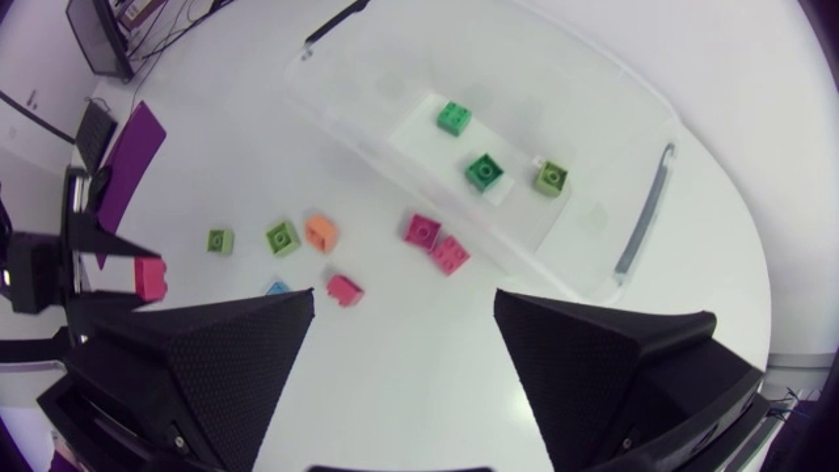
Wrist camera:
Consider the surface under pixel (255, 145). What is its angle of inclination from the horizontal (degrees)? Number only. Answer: 0
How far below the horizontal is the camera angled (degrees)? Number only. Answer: 79
